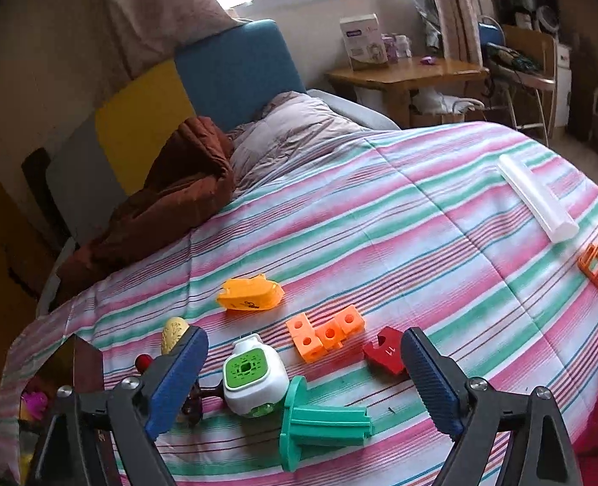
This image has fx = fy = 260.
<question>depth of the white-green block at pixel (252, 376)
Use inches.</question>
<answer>It's about 6.7 in away.</answer>
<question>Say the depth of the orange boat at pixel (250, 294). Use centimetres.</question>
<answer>Roughly 25.2 cm from the viewpoint.</answer>
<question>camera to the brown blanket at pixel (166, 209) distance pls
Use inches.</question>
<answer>14.7 in from the camera.</answer>
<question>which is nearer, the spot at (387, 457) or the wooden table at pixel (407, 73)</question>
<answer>The spot at (387, 457) is nearer.</answer>
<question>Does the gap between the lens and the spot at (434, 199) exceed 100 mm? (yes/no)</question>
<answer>yes</answer>
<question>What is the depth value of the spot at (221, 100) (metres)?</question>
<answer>0.760 m from the camera.</answer>
